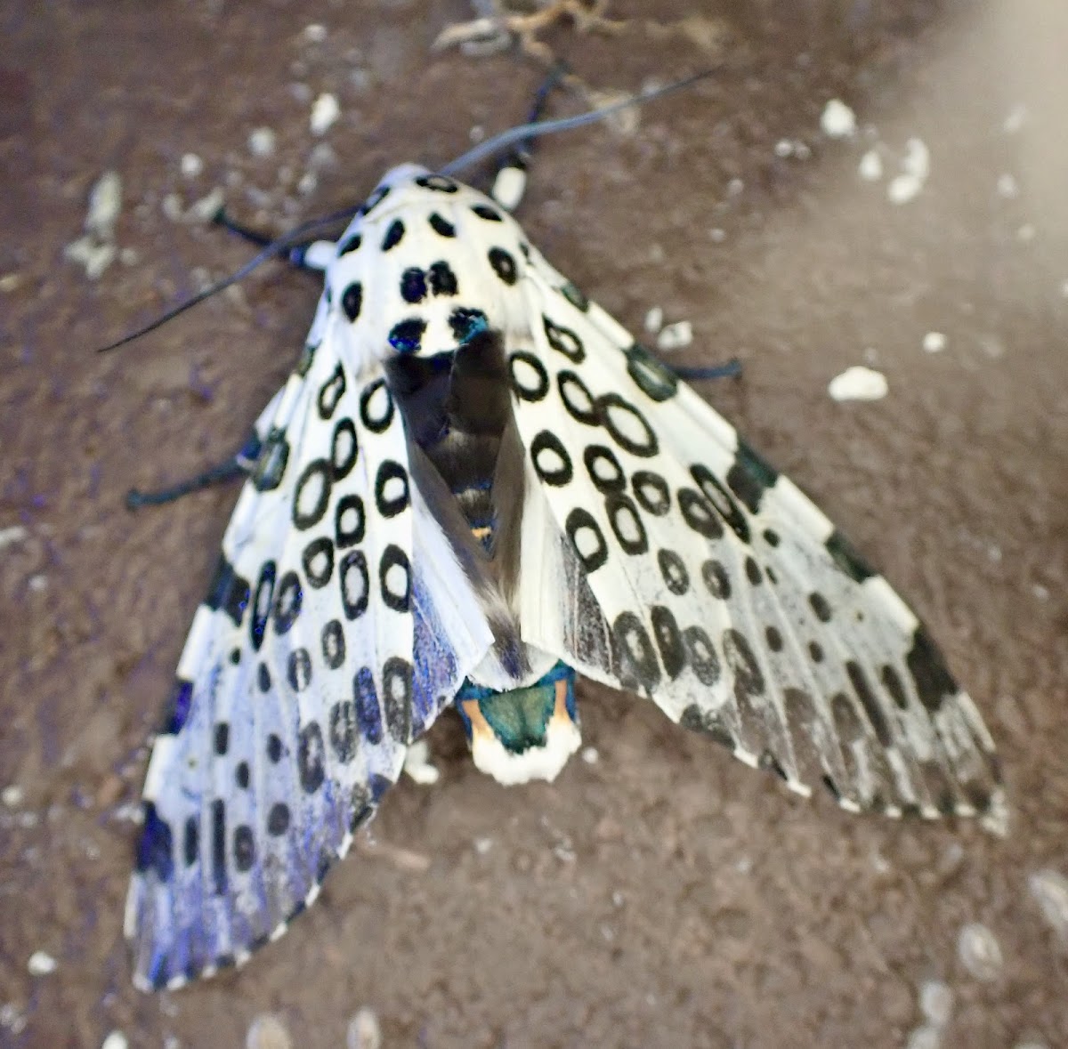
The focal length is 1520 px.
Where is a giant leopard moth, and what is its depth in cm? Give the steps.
Location: (503, 581)
Edges: (189, 639), (829, 523)
Size in pixels = √((829 − 189)² + (639 − 523)²) = 650 px
Real size ≈ 3.5 cm
Distance = focal length × real size / size in pixels = 1520 × 3.5 / 650 = 8.2 cm
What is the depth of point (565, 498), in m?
0.081
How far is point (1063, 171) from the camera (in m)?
0.088
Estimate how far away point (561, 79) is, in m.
0.092
